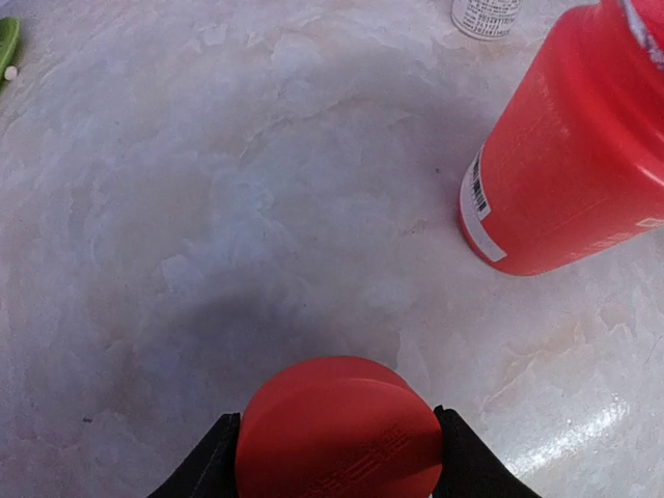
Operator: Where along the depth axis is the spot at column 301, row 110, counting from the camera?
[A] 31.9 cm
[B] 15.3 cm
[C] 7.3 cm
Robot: B
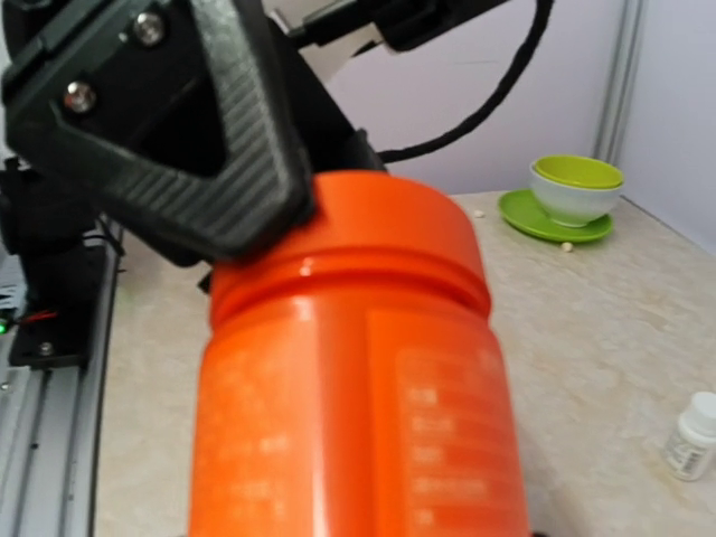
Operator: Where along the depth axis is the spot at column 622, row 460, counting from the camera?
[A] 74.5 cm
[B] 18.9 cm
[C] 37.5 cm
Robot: C
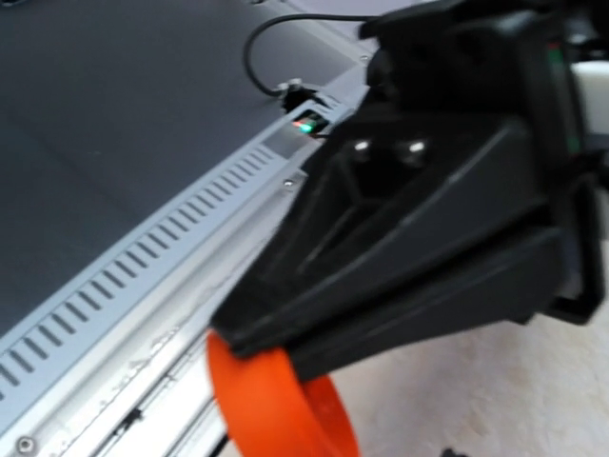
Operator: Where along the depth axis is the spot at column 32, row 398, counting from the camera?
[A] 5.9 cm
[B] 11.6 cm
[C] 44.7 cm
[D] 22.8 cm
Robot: D
